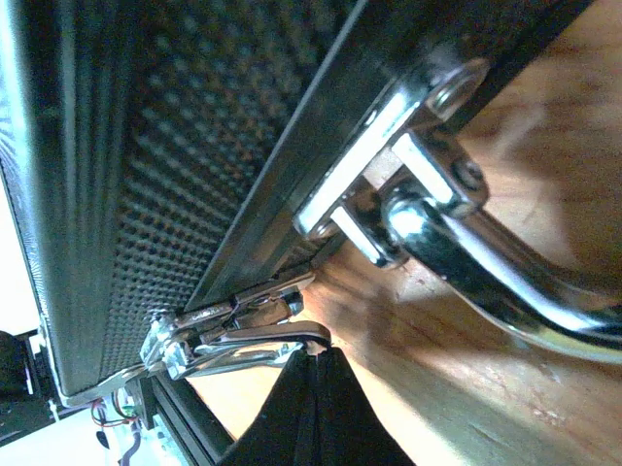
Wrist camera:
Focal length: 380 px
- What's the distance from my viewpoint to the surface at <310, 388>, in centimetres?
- 7.1 centimetres.
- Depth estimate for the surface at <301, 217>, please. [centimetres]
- 5.8 centimetres.
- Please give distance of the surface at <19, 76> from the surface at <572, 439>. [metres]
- 0.086 metres.
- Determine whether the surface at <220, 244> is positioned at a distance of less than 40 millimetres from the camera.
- No.
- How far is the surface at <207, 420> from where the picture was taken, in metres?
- 0.228 metres.
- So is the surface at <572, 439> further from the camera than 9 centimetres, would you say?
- No.
